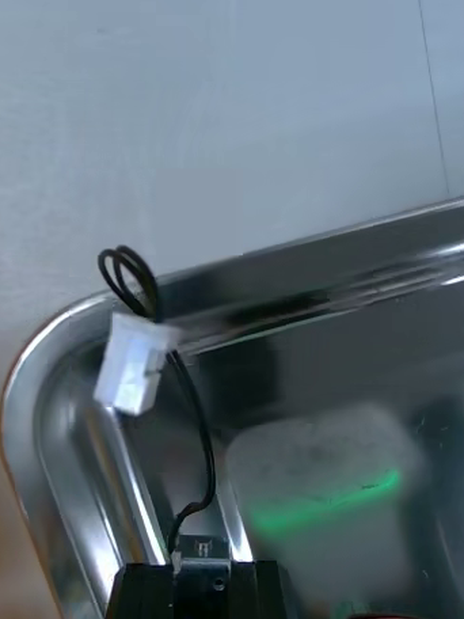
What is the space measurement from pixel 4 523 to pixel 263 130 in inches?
6.07

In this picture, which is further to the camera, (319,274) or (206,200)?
(206,200)

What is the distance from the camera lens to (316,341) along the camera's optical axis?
174mm

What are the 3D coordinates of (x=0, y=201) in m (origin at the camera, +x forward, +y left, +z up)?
(0.158, 0.070, 0.032)

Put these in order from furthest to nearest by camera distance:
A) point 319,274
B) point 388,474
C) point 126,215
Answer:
point 388,474 > point 126,215 > point 319,274

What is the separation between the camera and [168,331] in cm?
13.6

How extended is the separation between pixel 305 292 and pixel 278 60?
0.236 ft

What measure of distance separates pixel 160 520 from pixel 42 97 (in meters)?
0.139

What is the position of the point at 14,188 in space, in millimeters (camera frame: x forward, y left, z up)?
(158, 65, 36)

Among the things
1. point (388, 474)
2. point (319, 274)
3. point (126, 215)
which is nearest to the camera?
point (319, 274)

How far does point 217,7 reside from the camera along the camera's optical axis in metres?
0.156

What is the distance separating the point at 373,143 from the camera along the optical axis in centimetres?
16.7

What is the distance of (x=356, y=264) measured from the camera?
5.55 inches

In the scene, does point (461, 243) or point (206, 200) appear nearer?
point (461, 243)

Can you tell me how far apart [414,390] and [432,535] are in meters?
0.057

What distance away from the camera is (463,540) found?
0.195m

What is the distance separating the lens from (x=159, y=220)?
0.164m

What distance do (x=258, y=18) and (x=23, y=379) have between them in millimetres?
122

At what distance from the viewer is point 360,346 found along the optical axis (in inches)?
6.93

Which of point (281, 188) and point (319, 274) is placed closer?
point (319, 274)

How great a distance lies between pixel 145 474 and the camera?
175 millimetres

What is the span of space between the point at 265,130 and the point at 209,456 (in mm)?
105

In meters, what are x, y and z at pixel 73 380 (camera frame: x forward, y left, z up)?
(0.150, 0.045, -0.020)
